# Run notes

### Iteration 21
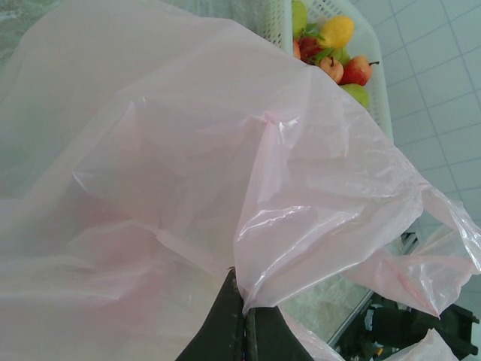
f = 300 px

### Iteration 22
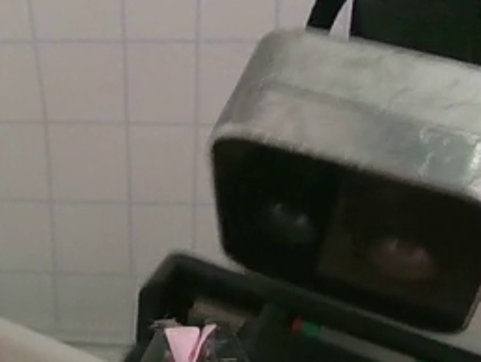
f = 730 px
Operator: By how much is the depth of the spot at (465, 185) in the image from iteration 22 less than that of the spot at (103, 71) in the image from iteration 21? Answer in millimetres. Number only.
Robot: 174
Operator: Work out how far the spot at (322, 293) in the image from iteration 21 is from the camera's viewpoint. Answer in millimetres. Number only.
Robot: 466
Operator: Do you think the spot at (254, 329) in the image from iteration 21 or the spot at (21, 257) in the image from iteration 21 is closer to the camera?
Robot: spot at (254, 329) in the image from iteration 21
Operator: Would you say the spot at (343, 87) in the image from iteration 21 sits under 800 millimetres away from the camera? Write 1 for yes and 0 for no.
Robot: 1
